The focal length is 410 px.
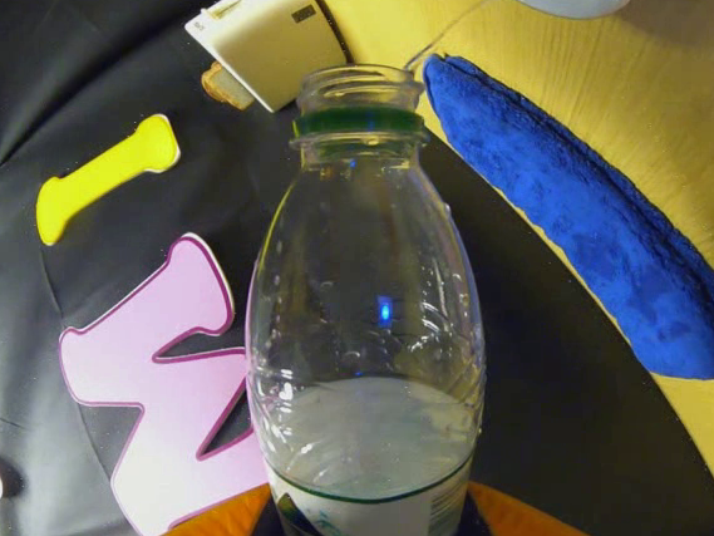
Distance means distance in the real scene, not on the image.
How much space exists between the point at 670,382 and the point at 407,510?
0.359 meters

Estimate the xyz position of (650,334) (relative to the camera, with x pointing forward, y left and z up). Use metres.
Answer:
(0.237, -0.215, -0.050)

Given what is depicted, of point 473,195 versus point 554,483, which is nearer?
point 554,483

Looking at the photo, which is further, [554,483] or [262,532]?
[554,483]

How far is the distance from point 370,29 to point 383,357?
42.4cm

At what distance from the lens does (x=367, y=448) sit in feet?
0.262

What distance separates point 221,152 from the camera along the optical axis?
1.694ft

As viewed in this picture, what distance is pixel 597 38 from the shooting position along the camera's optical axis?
14.1cm

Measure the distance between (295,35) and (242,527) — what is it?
54.2cm

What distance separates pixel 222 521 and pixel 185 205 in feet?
1.503

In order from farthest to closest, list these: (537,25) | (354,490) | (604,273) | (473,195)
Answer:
(473,195)
(604,273)
(537,25)
(354,490)

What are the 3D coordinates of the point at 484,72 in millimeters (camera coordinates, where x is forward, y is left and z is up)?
(269, -96, 173)

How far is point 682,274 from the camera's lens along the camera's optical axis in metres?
0.187

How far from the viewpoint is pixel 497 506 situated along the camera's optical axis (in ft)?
0.328

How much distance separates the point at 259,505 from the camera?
0.106m

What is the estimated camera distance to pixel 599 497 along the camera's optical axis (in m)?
0.277

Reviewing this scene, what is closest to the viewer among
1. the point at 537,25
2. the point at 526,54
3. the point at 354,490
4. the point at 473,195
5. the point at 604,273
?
the point at 354,490

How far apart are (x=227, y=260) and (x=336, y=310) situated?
0.390 meters

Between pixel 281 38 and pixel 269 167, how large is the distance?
0.642 feet

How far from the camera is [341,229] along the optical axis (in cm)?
8.1

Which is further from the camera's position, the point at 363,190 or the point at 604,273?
the point at 604,273

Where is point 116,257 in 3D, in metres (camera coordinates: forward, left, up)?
(0.433, 0.292, 0.020)

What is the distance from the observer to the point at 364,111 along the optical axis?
0.271 feet
